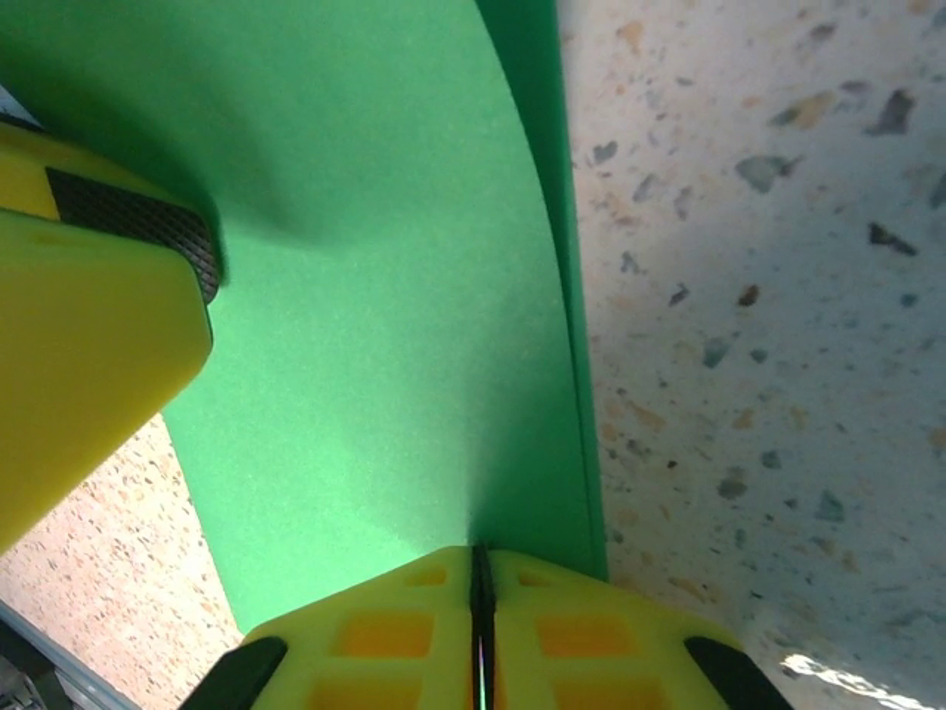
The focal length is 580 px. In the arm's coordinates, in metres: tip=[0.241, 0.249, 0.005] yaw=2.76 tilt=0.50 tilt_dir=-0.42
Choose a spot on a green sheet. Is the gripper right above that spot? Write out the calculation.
Green sheet: pixel (386, 410)
Spot straight below the gripper: (485, 573)
Error right in the image ≈ -0.016 m
Error up in the image ≈ 0.026 m
Image right, in the arm's axes = (cos(yaw), sin(yaw)) = (cos(2.76), sin(2.76)) = (-0.928, 0.372)
Image up, in the arm's axes = (-sin(yaw), cos(yaw)) = (-0.372, -0.928)
Move = error right × image right + error up × image up = -0.016 × (-0.928, 0.372) + 0.026 × (-0.372, -0.928) = (0.005, -0.030) m
New position = tip + move = (0.241, 0.249) + (0.005, -0.030) = (0.246, 0.219) m
Length of the move = √(0.005² + (-0.030)²) = 0.030 m
Lined up (within 0.02 m)? 0.030 ≥ 0.02, so no
